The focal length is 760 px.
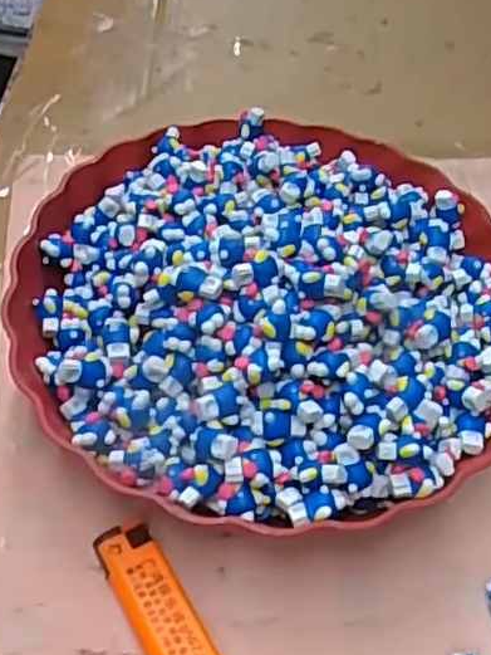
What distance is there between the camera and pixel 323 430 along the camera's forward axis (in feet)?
1.013

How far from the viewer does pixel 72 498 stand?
0.332m

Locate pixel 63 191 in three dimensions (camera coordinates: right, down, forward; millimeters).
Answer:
(-92, -69, 389)

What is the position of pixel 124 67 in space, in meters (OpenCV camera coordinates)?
(-0.086, -0.186, 0.544)

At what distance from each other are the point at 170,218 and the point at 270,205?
49mm

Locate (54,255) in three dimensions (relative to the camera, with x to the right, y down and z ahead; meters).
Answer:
(-0.093, -0.035, 0.372)

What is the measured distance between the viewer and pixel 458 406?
1.080 feet

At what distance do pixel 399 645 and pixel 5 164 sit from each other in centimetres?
35.5

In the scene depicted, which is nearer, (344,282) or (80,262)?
(344,282)

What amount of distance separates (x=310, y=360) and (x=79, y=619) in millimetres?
136

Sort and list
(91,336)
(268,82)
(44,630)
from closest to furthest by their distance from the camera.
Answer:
1. (44,630)
2. (91,336)
3. (268,82)

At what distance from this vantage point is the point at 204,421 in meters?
0.305

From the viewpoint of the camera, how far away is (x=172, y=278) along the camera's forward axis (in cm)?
32.6

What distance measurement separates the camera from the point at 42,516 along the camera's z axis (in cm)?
32.7

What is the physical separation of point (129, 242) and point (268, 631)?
0.187 m

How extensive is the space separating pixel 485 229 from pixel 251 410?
171 millimetres

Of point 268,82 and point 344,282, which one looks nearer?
point 344,282

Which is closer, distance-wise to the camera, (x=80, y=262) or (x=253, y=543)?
(x=253, y=543)

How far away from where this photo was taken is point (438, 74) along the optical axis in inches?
22.33

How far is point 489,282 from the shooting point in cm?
38.1

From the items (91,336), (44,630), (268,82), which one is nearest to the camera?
(44,630)

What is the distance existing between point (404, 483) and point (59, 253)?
197 millimetres

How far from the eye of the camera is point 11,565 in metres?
0.313
